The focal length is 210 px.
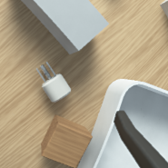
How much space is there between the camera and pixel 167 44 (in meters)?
0.272

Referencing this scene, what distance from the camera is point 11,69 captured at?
0.231 metres

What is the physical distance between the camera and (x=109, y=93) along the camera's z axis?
9.68 inches

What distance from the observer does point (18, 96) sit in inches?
9.25

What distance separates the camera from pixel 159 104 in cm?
27.2

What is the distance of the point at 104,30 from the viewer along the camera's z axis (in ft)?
0.824
